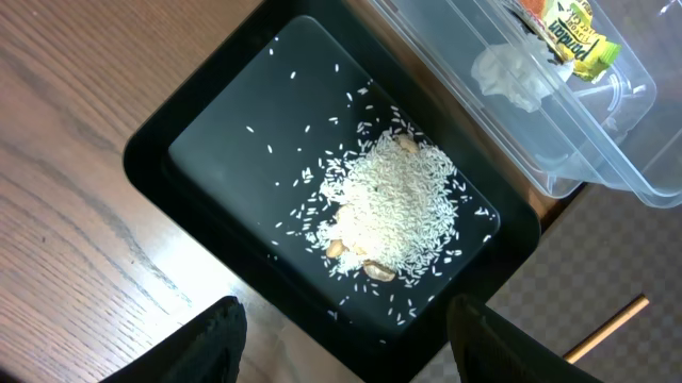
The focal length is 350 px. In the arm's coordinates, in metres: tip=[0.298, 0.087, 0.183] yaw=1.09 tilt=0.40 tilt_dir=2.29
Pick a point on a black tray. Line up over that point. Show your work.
Black tray: at (203, 166)
Going straight down, the gripper lands at: (307, 212)
Gap right in the image ≈ -0.081 m
Gap up in the image ≈ 0.038 m
Image right, in the arm's axes = (cos(yaw), sin(yaw)) = (cos(1.09), sin(1.09)) = (0.462, 0.887)
Image up, in the arm's axes = (-sin(yaw), cos(yaw)) = (-0.887, 0.462)
Move = gap right × image right + gap up × image up = -0.081 × (0.462, 0.887) + 0.038 × (-0.887, 0.462) = (-0.071, -0.054) m
New position = tip + move = (0.298, 0.087) + (-0.071, -0.054) = (0.227, 0.033) m
Distance to move = √((-0.071)² + (-0.054)²) = 0.089 m
Lined up before moving (within 0.02 m)? 0.089 ≥ 0.02, so no
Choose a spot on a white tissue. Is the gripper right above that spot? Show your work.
White tissue: at (507, 76)
Going straight down, the gripper lands at: (307, 212)
Gap right in the image ≈ 0.137 m
Gap up in the image ≈ 0.102 m
Image right, in the arm's axes = (cos(yaw), sin(yaw)) = (cos(1.09), sin(1.09)) = (0.462, 0.887)
Image up, in the arm's axes = (-sin(yaw), cos(yaw)) = (-0.887, 0.462)
Move = gap right × image right + gap up × image up = 0.137 × (0.462, 0.887) + 0.102 × (-0.887, 0.462) = (-0.027, 0.169) m
New position = tip + move = (0.298, 0.087) + (-0.027, 0.169) = (0.271, 0.256) m
Distance to move = √((-0.027)² + 0.169²) = 0.171 m
Lined up (within 0.02 m)? 0.171 ≥ 0.02, so no
